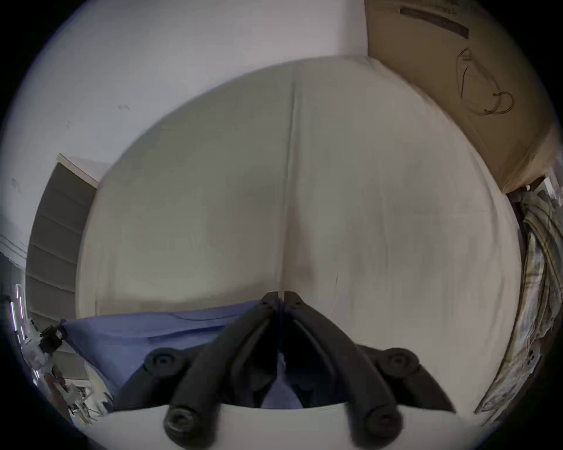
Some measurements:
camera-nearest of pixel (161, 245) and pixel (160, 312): pixel (160, 312)
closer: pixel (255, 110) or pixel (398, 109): pixel (398, 109)
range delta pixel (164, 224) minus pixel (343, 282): 8.6 cm
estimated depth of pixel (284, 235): 16.3 cm
